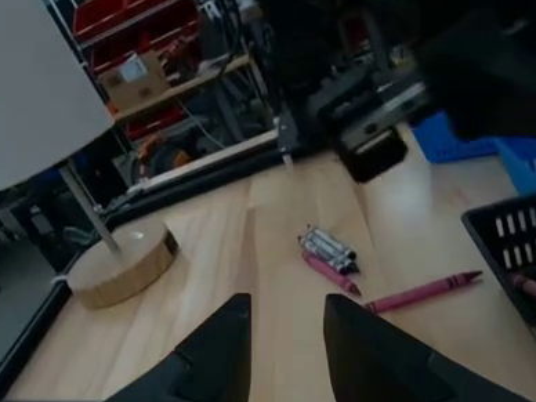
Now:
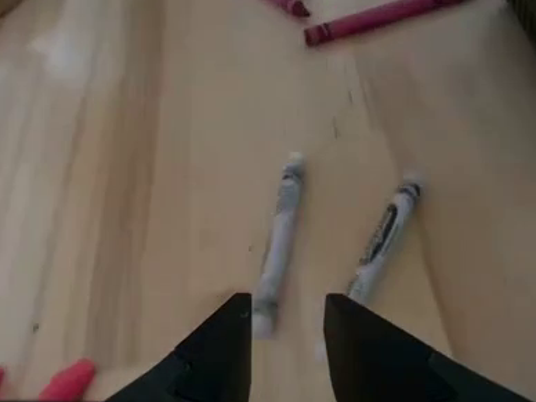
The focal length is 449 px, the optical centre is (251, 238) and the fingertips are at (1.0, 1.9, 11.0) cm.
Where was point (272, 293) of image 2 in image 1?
out of view
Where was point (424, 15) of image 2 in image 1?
[443, 294]
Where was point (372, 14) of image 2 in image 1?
[405, 294]
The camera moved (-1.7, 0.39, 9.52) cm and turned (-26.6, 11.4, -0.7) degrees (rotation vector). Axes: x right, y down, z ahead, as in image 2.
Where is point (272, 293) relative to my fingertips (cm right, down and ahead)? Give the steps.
Match in image 1: out of view, so can't triangulate
Estimated depth ~ 17.3 cm
Right of the camera = (x - centre x) * depth / focal length = (272 - 251) * 17.3 / 449 = 0.8 cm
Down from the camera = (y - centre y) * depth / focal length = (293 - 238) * 17.3 / 449 = 2.1 cm
From the fingertips = (right, down, depth) - fingertips = (0.8, 2.1, 17.3) - (1.0, 1.9, 11.0) = (-0.2, 0.2, 6.3) cm
Would the fingertips close on that exact spot? no
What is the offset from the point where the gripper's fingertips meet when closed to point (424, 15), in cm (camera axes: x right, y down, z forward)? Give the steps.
Match in image 1: (443, 294)
Lens distortion: small
Without the rotation = (443, 294) rotated by (26.6, -11.4, 0.7) degrees = (350, 83)
Shift in x = 350 - 424 = -74 px
Pixels from centre = 350 - 251 = 99 px
Depth = (focal length * move right - pixels from centre * move ahead) / shift = (449 * (-1.7) - 99 * 9.52) / (-74) = (-763.3 - 942.48) / (-74) = -1705.78 / (-74) = 23.1 cm
Right of the camera ~ 9.0 cm
Down from the camera ~ -11.6 cm
From the fingertips = (right, down, depth) - fingertips = (9.0, -11.6, 23.1) - (1.0, 1.9, 11.0) = (8.0, -13.5, 12.1) cm
Would the fingertips close on that exact spot? no
